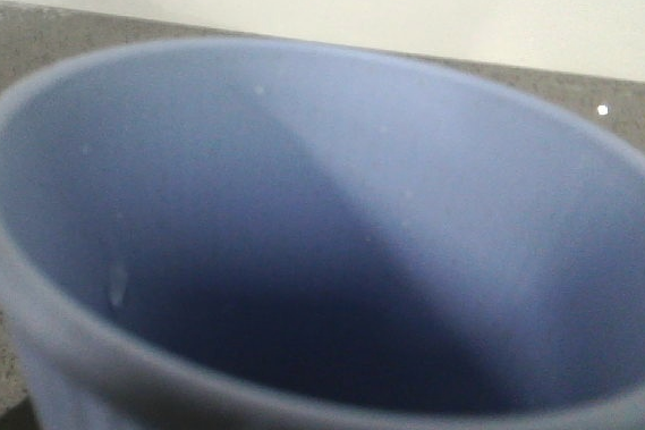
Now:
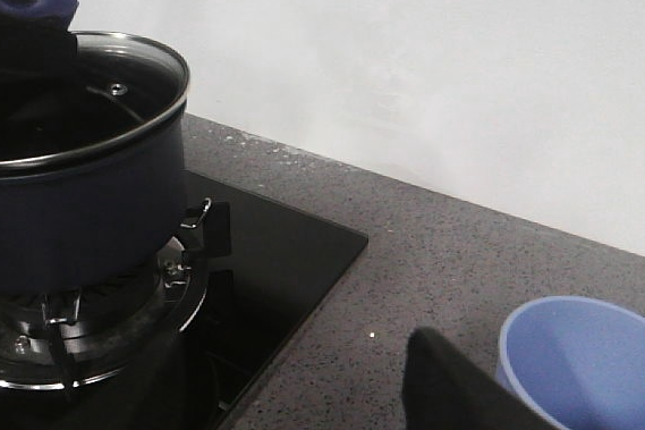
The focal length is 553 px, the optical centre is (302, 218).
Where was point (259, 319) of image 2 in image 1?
out of view
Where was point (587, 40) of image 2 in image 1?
out of view
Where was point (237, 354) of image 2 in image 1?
out of view
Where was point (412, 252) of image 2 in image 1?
hidden
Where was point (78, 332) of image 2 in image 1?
out of view
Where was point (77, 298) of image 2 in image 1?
out of view
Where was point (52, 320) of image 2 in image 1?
out of view
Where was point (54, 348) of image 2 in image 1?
out of view
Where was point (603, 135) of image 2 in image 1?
out of view
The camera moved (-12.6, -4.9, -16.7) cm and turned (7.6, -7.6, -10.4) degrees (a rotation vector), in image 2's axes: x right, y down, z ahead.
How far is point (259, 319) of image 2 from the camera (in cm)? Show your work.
Match in image 1: out of view, so can't triangulate
Estimated depth ~ 37.9 cm
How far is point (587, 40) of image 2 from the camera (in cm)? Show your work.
Match in image 1: out of view, so can't triangulate
Estimated depth ~ 39.5 cm
